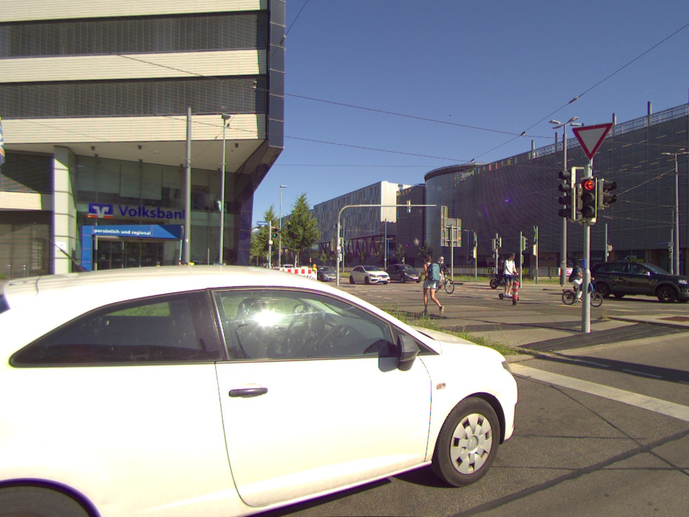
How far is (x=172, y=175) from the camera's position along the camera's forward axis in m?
33.1

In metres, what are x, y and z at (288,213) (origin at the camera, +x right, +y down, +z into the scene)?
(-4.64, -3.67, 36.23)

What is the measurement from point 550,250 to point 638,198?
17131mm

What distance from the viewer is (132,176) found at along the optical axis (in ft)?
105

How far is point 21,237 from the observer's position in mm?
31085

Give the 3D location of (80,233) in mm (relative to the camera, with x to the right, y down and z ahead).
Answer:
(-16734, -1551, 28286)

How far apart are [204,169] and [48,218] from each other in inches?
422

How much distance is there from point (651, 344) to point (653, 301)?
9829mm

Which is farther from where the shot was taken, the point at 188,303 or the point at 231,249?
the point at 231,249

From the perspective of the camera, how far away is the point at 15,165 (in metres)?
29.6

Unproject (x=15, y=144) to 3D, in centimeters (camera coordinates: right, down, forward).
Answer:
(-2106, -703, 2889)

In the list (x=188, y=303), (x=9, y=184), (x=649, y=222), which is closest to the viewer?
(x=188, y=303)

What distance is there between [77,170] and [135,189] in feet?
12.0

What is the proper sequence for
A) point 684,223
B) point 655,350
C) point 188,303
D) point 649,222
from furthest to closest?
point 649,222, point 684,223, point 655,350, point 188,303

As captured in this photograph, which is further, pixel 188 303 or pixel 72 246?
pixel 72 246

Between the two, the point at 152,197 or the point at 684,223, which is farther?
the point at 684,223

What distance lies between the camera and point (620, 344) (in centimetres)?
717

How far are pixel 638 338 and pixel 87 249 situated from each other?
3035cm

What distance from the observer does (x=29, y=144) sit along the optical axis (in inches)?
1136

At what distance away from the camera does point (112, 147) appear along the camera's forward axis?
28.8 m

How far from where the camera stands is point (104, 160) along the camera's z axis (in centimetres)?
3136

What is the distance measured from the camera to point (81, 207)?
30614 mm

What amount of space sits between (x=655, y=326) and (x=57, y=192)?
3207 cm
